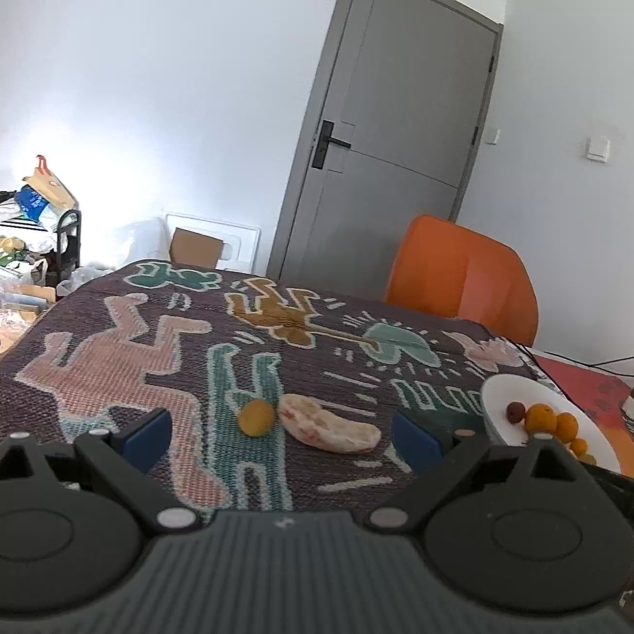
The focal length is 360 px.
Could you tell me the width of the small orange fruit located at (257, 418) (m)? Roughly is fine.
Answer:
about 0.03m
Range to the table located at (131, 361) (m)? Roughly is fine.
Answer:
about 0.30m
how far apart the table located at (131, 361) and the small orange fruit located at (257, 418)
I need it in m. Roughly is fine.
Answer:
about 0.13m
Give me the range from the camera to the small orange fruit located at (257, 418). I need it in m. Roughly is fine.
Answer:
about 0.26m
